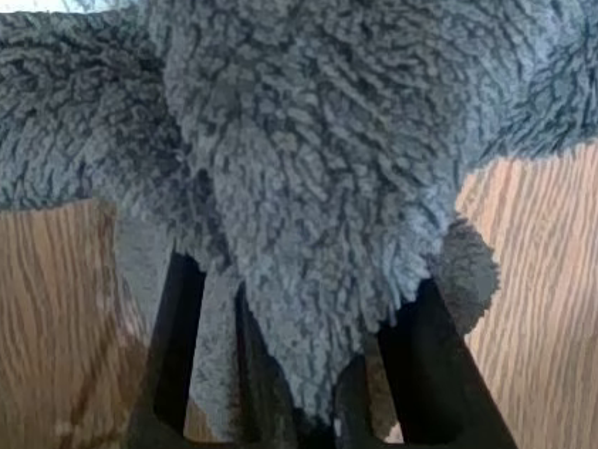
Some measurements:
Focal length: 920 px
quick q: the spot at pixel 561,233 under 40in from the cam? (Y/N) Y
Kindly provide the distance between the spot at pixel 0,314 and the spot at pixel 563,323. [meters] 0.314m
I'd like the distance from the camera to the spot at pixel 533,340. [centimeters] 53.1cm
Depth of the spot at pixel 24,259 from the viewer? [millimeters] 483mm
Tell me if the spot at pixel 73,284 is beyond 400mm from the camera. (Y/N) Y
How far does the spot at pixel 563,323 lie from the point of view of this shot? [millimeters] 528mm
